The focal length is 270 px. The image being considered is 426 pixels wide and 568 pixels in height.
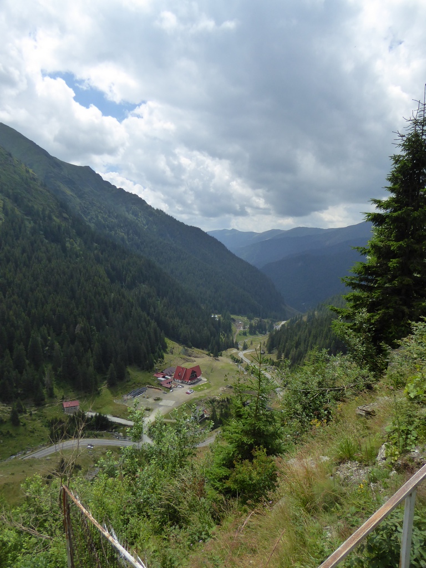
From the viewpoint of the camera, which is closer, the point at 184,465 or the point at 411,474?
the point at 411,474

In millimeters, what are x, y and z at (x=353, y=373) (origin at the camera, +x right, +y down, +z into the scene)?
(5784, 3685, 11180)

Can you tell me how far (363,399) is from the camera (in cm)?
890

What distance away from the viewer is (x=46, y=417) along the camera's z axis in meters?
77.4

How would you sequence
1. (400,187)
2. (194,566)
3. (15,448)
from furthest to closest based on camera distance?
(15,448), (400,187), (194,566)

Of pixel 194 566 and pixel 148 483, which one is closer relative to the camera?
pixel 194 566

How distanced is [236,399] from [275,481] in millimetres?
2660

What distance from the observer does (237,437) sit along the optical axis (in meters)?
8.58

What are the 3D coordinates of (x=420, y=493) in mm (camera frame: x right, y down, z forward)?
(2714, 2750, 3561)

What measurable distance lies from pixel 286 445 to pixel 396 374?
4131mm

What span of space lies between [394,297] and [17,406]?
96.1m

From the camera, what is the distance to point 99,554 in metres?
5.05

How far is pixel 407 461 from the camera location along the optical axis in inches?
189

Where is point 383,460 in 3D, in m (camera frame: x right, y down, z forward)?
(3.35, 3.47, 5.34)

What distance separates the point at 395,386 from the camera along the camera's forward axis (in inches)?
307

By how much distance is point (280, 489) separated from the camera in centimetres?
605

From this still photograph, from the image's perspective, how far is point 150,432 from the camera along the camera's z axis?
1543 centimetres

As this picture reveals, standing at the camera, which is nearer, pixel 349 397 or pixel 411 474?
pixel 411 474

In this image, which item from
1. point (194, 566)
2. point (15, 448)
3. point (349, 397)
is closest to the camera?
point (194, 566)

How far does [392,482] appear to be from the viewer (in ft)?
14.7

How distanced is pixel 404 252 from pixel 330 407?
7.54 meters

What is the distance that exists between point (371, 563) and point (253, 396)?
6632mm

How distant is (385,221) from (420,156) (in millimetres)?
3058
